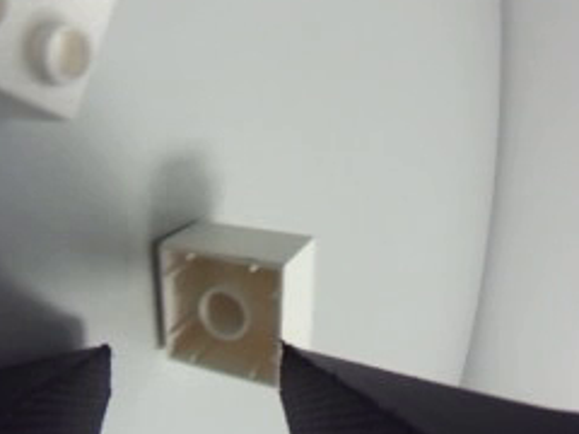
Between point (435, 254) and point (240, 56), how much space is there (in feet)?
0.96

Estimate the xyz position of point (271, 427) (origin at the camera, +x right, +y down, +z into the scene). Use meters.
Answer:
(-0.005, 0.082, 0.204)

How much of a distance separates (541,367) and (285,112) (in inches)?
25.54

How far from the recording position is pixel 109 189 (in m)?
0.11

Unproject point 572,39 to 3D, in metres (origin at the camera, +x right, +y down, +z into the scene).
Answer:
(0.333, -0.199, 0.551)

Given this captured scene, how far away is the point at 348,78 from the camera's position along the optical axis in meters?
0.21

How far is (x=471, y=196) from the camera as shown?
0.51 metres

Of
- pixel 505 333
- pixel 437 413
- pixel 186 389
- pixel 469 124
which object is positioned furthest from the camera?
pixel 505 333

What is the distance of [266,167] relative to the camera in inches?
6.54

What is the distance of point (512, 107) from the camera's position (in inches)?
24.10

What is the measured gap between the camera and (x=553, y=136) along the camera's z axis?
0.59 meters

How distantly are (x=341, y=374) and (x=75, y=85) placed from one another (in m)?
0.07

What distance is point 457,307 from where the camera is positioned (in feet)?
1.78

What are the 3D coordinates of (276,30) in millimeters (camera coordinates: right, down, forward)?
(-3, -56, 160)

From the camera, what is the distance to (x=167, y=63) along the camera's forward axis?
0.395ft

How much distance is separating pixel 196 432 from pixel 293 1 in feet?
0.45

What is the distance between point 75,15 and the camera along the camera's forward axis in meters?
0.07

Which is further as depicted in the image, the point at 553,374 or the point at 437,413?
the point at 553,374

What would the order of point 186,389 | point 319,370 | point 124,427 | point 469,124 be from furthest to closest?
point 469,124, point 186,389, point 124,427, point 319,370

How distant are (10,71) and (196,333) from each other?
97mm

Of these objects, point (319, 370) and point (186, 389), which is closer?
point (319, 370)

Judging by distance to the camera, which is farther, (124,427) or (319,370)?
(124,427)

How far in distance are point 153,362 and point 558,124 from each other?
1.949ft
